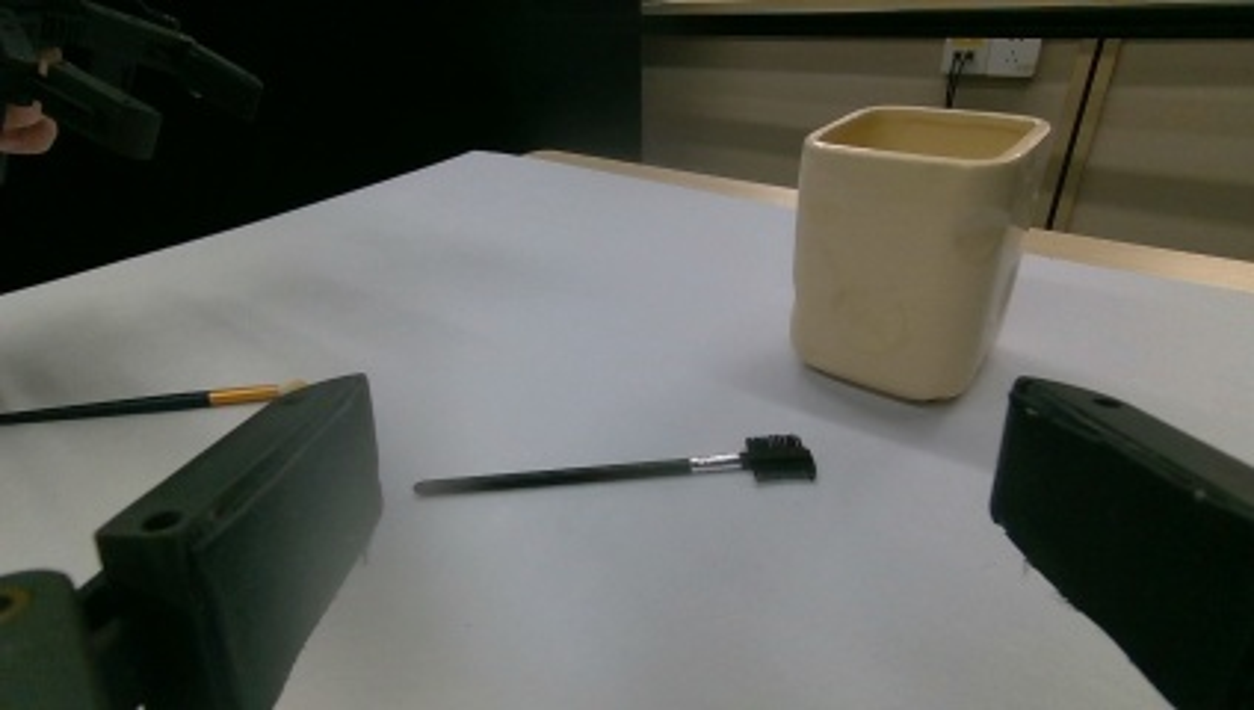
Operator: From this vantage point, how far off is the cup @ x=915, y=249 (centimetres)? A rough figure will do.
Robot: Its depth is about 25 cm.
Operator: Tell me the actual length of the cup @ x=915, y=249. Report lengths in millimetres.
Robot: Best guess, 134 mm.
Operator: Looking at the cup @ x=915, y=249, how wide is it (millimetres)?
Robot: About 86 mm across.
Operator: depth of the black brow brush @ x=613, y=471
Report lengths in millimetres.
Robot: 262 mm, roughly.
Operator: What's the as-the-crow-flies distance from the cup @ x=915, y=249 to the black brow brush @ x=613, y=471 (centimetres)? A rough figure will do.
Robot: I get 15 cm.
